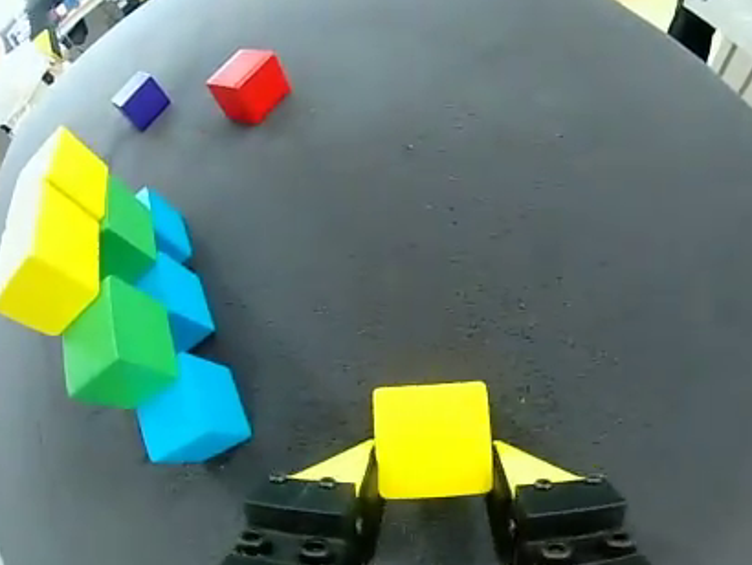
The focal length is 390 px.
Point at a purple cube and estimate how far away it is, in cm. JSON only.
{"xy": [142, 99], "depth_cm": 18.3}
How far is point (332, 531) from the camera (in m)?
0.07
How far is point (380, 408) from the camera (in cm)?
9.7
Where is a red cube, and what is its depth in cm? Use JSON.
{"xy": [246, 85], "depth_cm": 16.2}
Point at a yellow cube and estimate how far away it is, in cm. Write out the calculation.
Position in the image: (435, 452)
Edges: (374, 445), (490, 437)
Size in pixels = √((490 − 374)² + (445 − 437)²) = 116 px
Real size ≈ 3.0 cm
Distance from the camera = focal length × real size / size in pixels = 390 × 3.0 / 116 = 10.1 cm
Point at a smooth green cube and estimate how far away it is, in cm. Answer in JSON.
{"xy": [116, 347], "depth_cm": 8.1}
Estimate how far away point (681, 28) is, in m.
0.40
